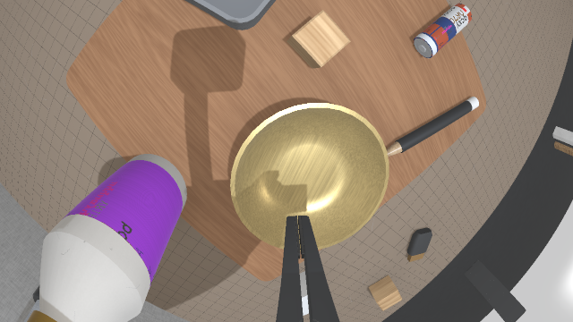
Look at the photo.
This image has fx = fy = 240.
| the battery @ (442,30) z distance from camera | 144mm. |
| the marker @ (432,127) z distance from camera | 182mm. |
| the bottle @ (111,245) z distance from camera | 81mm. |
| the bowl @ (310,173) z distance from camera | 189mm. |
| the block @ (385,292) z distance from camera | 238mm. |
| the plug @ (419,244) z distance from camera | 231mm. |
